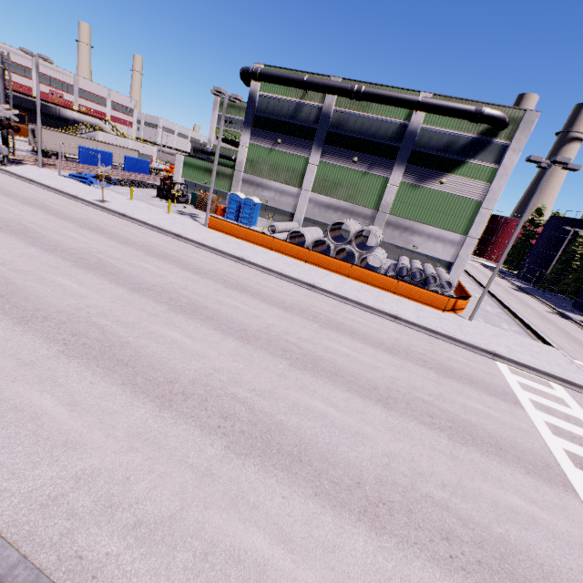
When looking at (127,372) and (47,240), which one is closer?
(127,372)

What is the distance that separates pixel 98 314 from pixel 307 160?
25.3m

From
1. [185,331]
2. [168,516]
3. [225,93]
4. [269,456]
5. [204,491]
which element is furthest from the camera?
[225,93]

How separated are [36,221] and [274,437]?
17644 millimetres

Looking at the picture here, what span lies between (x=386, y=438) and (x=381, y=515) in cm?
214

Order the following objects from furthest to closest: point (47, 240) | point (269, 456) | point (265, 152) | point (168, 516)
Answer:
point (265, 152) → point (47, 240) → point (269, 456) → point (168, 516)

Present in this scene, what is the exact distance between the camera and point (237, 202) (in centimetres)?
3077

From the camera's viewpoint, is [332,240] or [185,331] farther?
[332,240]

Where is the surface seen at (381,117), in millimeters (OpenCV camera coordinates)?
(8008, -15487, 26016)

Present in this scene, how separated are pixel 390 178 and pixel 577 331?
2173cm

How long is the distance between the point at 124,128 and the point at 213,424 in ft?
318

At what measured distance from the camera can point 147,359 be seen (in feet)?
26.2

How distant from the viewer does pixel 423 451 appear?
7508mm

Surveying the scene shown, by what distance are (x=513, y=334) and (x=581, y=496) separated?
13.4 meters

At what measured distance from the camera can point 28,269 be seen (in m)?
10.8

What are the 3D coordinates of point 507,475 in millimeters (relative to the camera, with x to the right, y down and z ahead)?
(5558, 4739, 7488)

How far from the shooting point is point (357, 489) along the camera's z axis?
19.7 feet

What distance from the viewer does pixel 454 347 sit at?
14.7 meters

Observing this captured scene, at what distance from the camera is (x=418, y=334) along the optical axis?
1509 centimetres

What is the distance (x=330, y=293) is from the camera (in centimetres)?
1717

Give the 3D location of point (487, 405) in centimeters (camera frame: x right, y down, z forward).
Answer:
(700, 408, 1040)

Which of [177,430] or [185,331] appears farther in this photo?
[185,331]

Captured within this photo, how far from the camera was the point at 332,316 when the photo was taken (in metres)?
14.3
